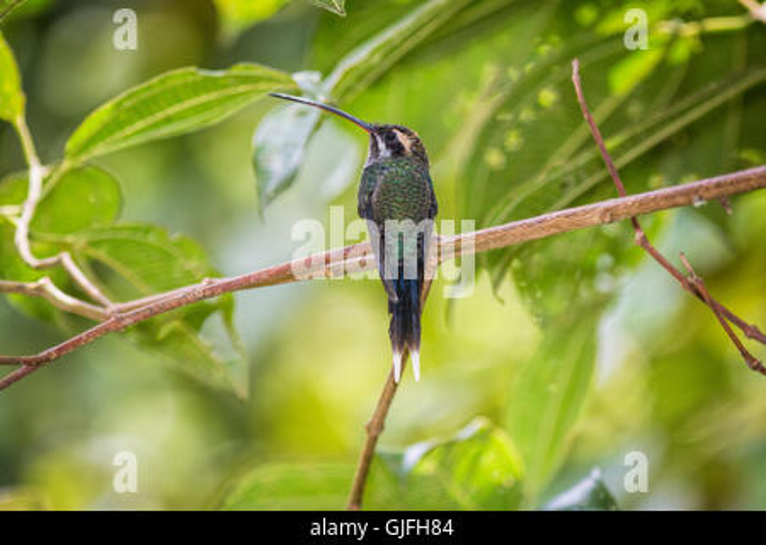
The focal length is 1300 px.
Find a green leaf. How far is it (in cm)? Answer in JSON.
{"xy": [172, 106], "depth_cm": 42.7}
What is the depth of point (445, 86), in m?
0.490
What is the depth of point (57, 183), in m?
0.456
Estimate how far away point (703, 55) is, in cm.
48.4
